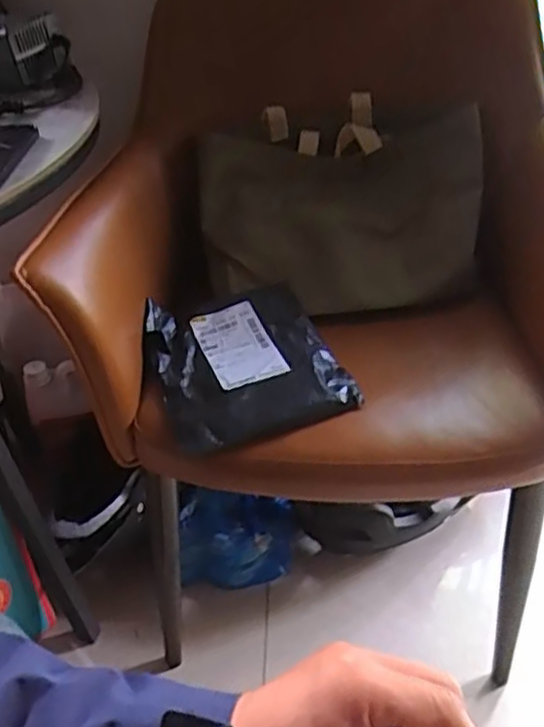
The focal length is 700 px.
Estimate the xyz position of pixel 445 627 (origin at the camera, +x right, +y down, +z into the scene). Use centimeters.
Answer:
(24.3, 36.9, 98.5)

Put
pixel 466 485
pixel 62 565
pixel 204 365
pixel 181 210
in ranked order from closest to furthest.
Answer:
pixel 466 485, pixel 204 365, pixel 181 210, pixel 62 565

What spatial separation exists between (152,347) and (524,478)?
1.306 feet

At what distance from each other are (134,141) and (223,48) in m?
0.15

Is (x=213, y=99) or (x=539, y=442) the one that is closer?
(x=539, y=442)

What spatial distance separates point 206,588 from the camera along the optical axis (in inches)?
40.63

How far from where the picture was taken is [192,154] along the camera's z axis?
2.709 feet

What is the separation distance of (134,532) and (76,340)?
0.43 meters

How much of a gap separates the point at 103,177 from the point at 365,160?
12.89 inches

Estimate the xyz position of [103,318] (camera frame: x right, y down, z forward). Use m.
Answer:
(-0.169, -0.045, 0.692)

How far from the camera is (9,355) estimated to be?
4.071ft

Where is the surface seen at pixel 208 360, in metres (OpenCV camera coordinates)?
(-0.069, -0.003, 0.747)

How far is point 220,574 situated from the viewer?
1.03 meters

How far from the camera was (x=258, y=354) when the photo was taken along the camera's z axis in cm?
75.0

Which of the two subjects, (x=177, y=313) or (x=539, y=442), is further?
(x=177, y=313)

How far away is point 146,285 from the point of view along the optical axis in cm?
78.9

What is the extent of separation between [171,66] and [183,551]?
659 millimetres

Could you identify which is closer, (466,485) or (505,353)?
(466,485)

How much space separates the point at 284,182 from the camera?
86.8 centimetres

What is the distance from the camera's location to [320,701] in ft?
1.04

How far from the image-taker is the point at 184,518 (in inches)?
40.43

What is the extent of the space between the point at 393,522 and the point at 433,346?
294 millimetres

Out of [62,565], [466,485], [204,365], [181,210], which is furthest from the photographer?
[62,565]
